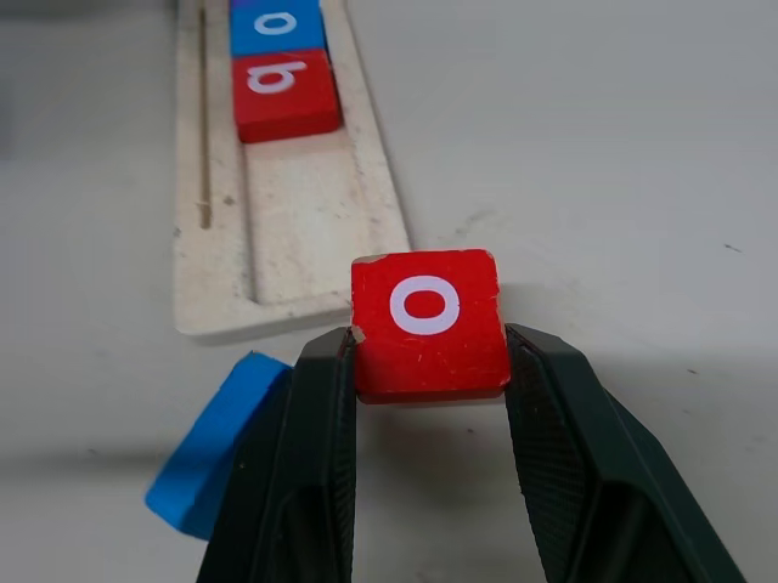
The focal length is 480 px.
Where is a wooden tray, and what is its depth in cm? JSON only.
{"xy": [319, 262], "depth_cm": 12.8}
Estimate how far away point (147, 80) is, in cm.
16.9
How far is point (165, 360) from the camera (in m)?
0.117
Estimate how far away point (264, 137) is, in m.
0.149
